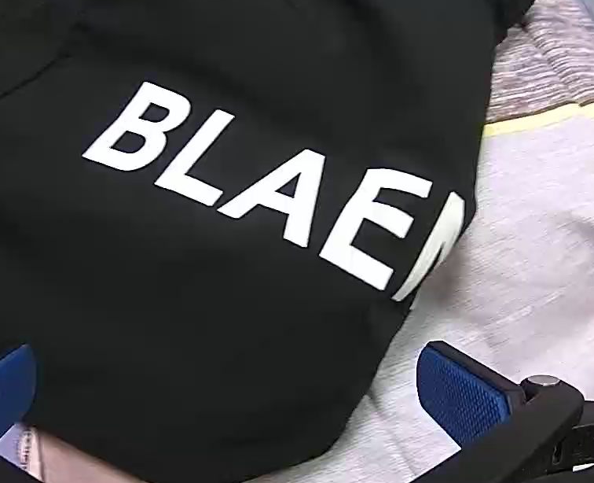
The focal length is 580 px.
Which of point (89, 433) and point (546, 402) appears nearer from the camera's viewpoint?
point (546, 402)

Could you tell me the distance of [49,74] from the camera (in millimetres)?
285

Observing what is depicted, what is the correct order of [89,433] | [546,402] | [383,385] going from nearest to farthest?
[546,402] → [89,433] → [383,385]

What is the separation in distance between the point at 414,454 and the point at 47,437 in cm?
18.6

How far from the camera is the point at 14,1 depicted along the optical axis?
0.31 metres

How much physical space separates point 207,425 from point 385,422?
0.10 metres

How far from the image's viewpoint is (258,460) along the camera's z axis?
0.26m

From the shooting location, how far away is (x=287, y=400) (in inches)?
10.13

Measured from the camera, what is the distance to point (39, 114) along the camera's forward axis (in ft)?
0.88

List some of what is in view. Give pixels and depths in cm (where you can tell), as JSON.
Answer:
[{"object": "black garment", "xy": [208, 182]}, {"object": "pale lilac cover", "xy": [585, 261], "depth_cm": 32.8}]

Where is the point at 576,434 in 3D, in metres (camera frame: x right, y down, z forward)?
(0.046, 0.032, 0.086)

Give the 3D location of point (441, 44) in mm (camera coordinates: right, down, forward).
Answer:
(89, -116, 335)

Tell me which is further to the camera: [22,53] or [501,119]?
[501,119]

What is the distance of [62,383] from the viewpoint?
0.788 feet

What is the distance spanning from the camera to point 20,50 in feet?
0.96

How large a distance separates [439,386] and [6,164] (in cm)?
21.9

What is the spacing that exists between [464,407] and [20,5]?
0.33 m

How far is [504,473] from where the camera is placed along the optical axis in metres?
0.07
